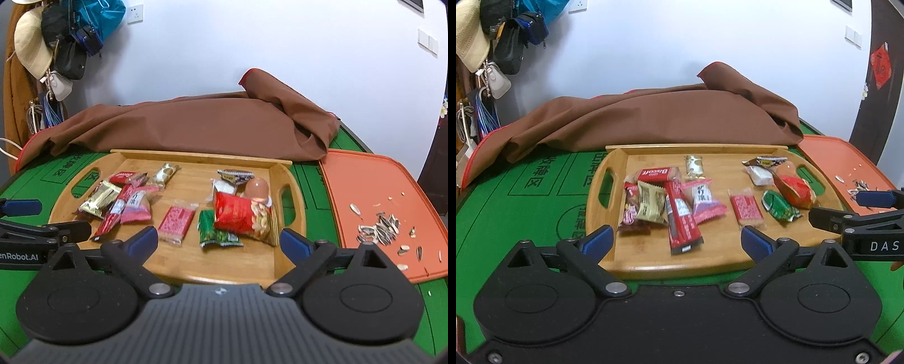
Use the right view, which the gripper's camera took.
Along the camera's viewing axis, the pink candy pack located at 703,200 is 10.1 in out.
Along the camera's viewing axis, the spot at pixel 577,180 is 12.9 in out.
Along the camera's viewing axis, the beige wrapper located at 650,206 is 9.6 in out.
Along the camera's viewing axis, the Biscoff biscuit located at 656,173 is 11.9 in out.
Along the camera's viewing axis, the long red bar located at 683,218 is 9.4 in out.
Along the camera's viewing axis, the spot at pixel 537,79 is 29.1 in out.
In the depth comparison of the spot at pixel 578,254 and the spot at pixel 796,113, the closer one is the spot at pixel 578,254.
